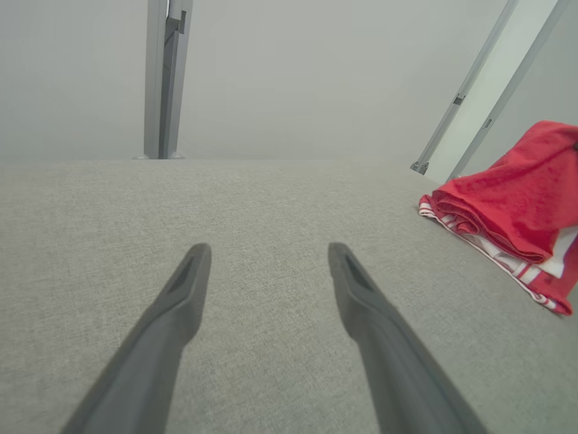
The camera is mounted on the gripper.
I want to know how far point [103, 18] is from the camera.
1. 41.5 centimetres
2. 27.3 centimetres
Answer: 1
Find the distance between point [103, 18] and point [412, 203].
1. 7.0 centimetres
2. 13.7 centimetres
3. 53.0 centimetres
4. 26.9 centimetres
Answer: 3
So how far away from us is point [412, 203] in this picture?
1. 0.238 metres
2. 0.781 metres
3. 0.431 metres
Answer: 3
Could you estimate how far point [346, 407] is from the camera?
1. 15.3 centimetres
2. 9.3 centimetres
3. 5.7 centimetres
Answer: 1
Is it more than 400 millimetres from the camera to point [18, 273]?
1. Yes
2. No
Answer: 2
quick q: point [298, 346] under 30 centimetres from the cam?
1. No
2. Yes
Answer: 2
